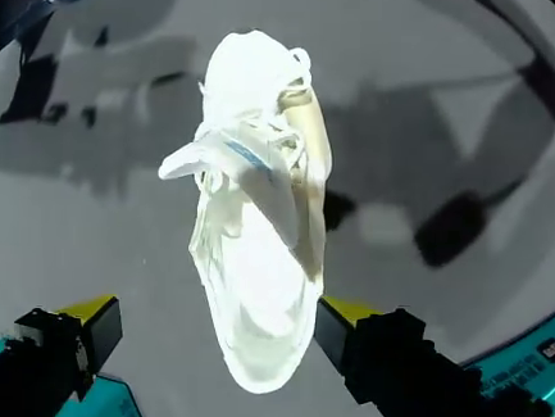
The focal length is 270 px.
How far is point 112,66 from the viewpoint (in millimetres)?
246

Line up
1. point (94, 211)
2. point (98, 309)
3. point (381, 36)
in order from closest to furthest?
1. point (98, 309)
2. point (381, 36)
3. point (94, 211)

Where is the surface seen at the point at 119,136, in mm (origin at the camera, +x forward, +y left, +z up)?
(255, 171, 80)

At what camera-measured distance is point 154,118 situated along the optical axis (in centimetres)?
25.2

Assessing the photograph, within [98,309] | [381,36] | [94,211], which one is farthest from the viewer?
[94,211]

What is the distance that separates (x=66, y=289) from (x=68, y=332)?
0.332 meters

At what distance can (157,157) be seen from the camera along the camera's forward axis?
25.6 cm

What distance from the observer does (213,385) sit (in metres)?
0.283

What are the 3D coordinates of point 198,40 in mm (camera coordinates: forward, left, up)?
(242, 78, 181)

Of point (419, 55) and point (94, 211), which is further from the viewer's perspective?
point (94, 211)

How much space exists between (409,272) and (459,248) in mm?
71

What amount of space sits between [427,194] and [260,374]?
0.744ft

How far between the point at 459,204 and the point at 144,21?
41.9 cm

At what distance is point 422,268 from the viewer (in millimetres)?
260

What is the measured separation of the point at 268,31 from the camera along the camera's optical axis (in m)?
0.240

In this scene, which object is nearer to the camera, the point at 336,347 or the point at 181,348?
the point at 336,347

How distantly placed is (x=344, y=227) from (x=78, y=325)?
0.768 feet

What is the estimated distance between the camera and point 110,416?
23.2 centimetres

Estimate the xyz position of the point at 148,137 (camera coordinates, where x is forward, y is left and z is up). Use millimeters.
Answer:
(254, 134, 75)

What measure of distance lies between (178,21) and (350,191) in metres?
0.263

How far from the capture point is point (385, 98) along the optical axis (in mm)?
244

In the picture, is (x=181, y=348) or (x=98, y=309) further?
(x=181, y=348)

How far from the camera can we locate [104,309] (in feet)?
0.262
